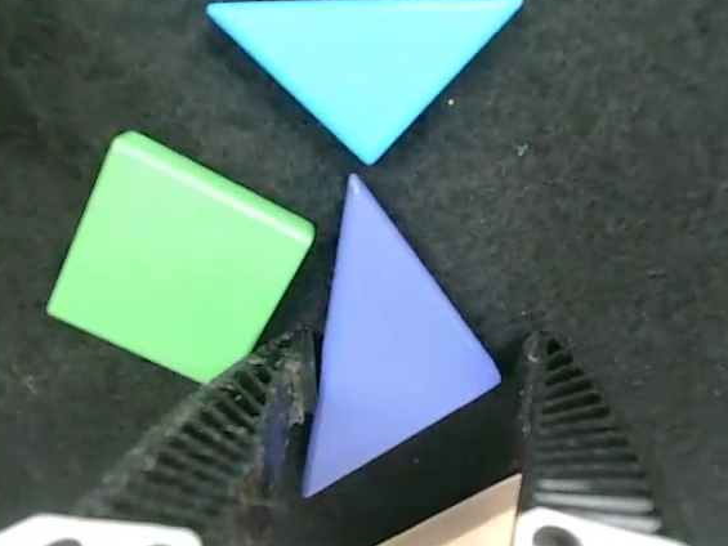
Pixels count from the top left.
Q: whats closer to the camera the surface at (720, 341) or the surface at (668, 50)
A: The surface at (668, 50).
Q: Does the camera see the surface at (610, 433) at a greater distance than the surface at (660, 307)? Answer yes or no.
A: No.
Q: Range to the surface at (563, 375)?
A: Approx. 0.110m.
